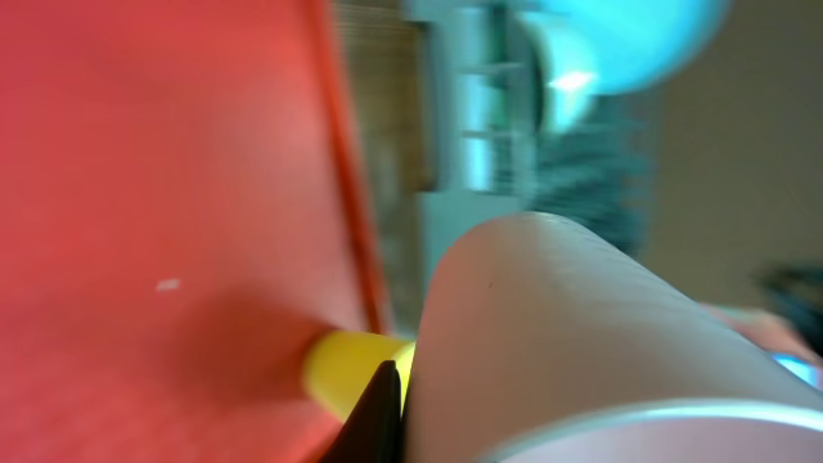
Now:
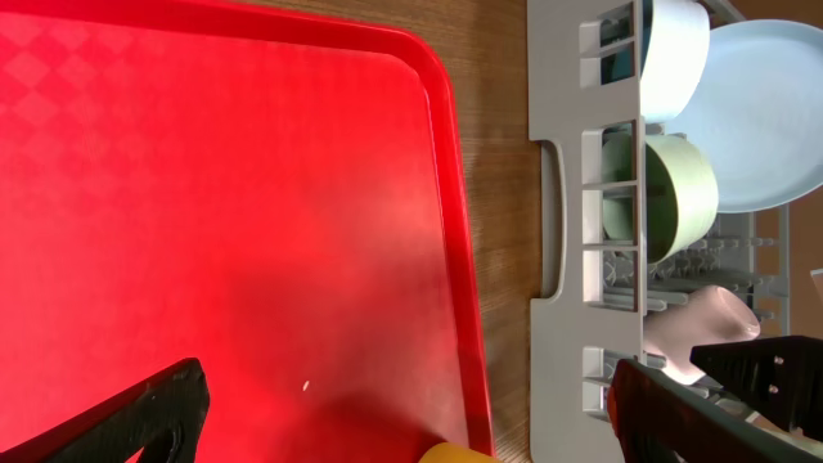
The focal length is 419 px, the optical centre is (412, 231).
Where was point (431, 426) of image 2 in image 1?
[323, 315]
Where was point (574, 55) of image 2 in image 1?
out of view
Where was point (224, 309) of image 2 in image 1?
[40, 206]
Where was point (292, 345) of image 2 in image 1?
[145, 243]
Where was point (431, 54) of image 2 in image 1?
out of view
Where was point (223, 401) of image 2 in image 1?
[62, 311]
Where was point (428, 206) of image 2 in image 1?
[297, 85]
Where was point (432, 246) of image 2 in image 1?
[306, 130]
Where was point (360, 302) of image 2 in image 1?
[225, 194]
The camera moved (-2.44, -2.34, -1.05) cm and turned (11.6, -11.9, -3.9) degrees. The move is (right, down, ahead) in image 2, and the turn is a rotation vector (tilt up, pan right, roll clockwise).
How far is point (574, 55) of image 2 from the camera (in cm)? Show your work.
Match in image 1: out of view, so can't triangulate
Estimated depth ≈ 35.8 cm
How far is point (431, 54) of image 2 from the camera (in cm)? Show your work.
Match in image 1: out of view, so can't triangulate
Estimated depth ≈ 30.7 cm
